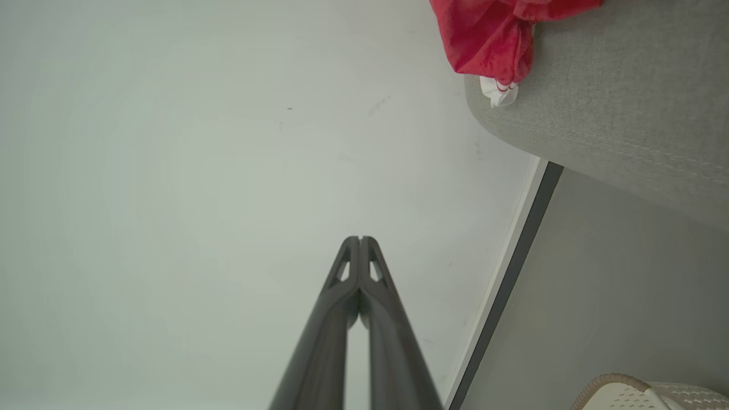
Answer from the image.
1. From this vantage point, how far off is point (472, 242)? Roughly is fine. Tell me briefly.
About 68 cm.
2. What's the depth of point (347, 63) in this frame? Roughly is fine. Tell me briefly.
50 cm from the camera.
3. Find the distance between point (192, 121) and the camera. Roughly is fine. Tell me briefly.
Somewhere near 53 cm.
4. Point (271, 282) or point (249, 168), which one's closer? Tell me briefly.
I'd say point (249, 168).
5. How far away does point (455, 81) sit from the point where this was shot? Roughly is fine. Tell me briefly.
It's roughly 52 cm from the lens.
